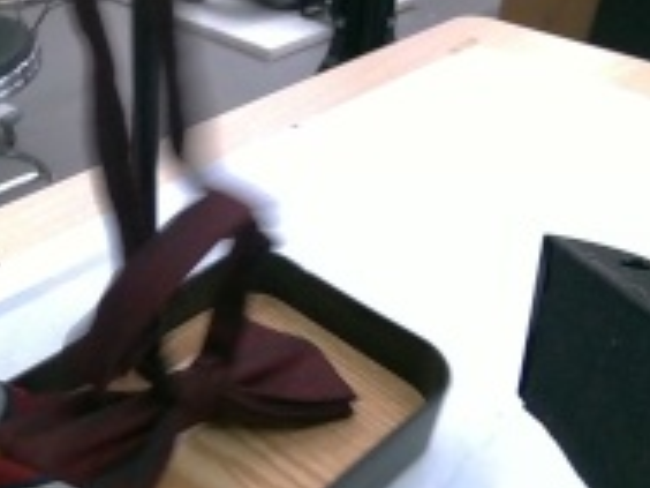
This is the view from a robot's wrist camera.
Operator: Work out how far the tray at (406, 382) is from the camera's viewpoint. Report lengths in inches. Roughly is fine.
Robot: 11 inches.
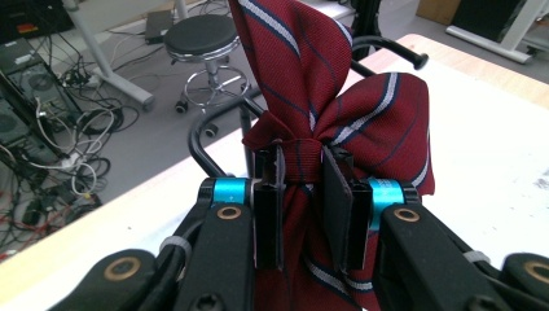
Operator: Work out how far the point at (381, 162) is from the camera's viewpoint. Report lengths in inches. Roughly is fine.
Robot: 4 inches.
